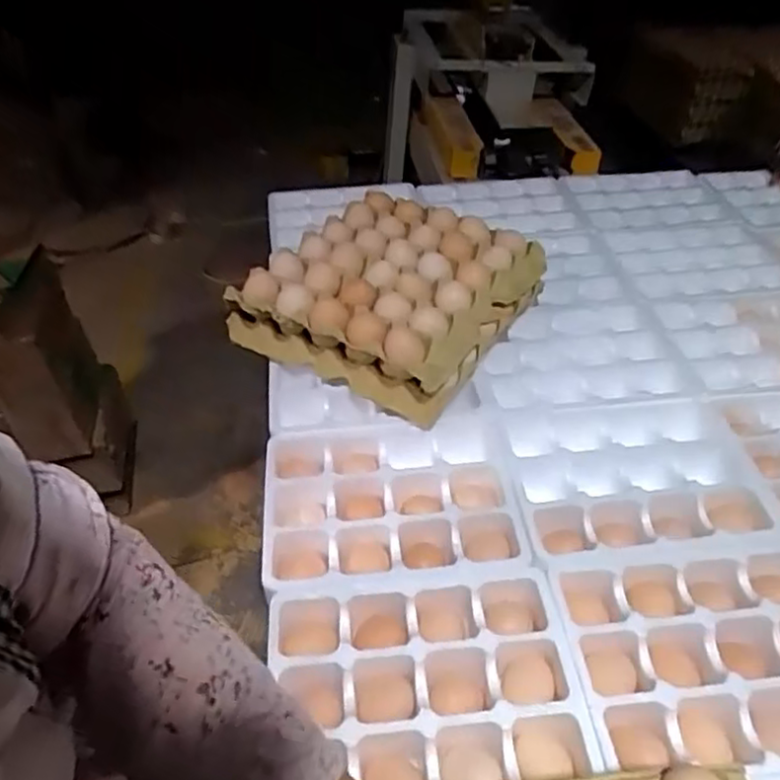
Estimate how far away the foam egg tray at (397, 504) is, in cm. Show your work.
Edge pixels: (264, 517), (511, 489)
Actual span ≈ 24.9 cm
Span in the image = √((511 - 264)² + (517 - 489)²) = 249 px
Focal length ≈ 680 px
Distance = focal length · actual span / span in the image = 680 · 24.9 / 249 = 68.0 cm
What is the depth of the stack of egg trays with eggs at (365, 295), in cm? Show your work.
Edge pixels: (229, 286), (460, 389)
Actual span ≈ 30.7 cm
Span in the image = √((460 - 229)² + (389 - 286)²) = 253 px
Distance = focal length · actual span / span in the image = 680 · 30.7 / 253 = 82.5 cm
